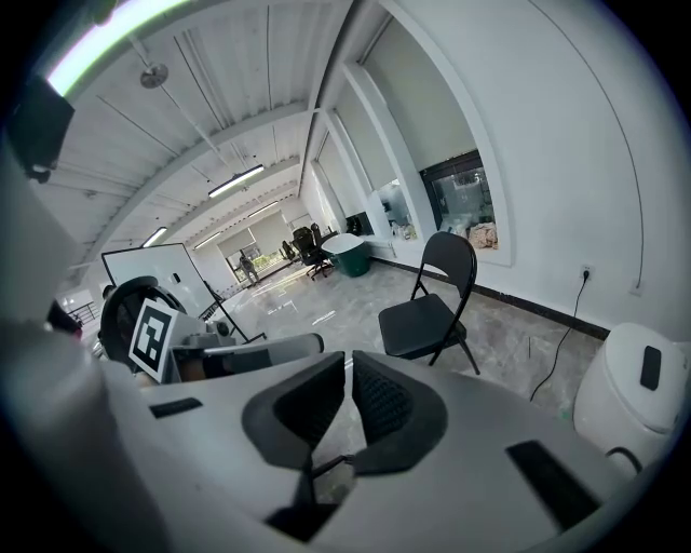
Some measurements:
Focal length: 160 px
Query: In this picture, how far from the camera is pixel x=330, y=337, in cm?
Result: 168.9 centimetres, roughly.
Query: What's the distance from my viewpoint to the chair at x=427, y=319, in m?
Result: Roughly 0.805 metres.
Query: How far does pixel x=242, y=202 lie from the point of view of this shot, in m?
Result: Around 4.210 metres.
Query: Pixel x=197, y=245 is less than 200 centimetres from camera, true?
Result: no
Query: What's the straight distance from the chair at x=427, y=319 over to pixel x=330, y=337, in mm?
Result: It comes to 1160 millimetres.
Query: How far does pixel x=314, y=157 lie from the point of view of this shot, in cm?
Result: It's about 344.6 centimetres away.
